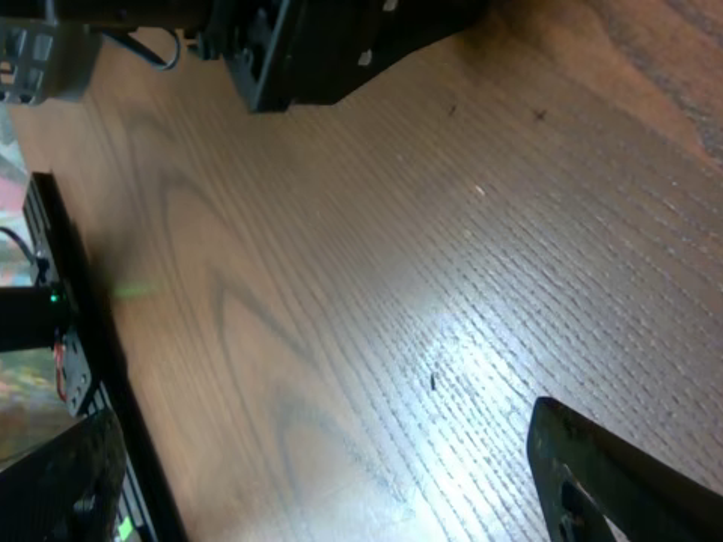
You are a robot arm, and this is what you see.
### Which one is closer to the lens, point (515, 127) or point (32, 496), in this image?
Point (32, 496)

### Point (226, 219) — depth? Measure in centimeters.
32.2 cm

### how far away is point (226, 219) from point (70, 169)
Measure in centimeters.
31.4 cm

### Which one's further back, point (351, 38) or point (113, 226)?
Point (113, 226)

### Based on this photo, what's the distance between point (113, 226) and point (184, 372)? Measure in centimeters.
17.6 cm

